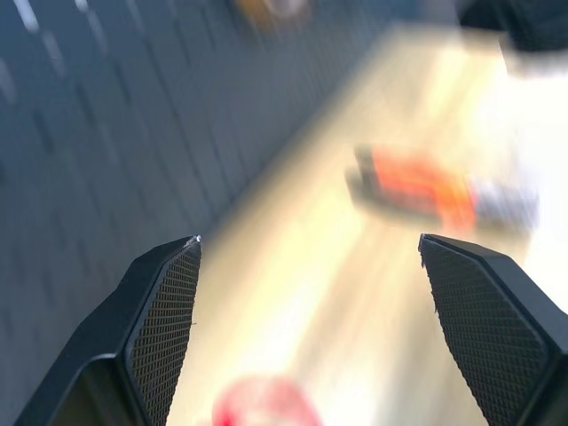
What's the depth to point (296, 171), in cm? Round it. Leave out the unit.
34
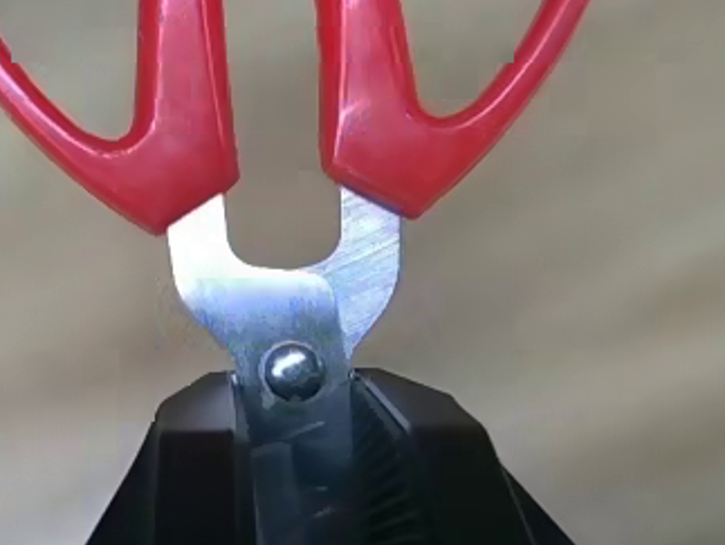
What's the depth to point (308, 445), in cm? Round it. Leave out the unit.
9
